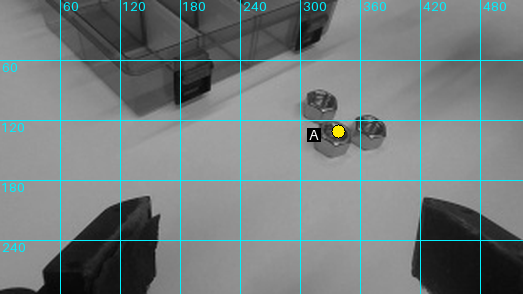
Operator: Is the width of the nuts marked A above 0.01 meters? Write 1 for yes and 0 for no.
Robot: 1
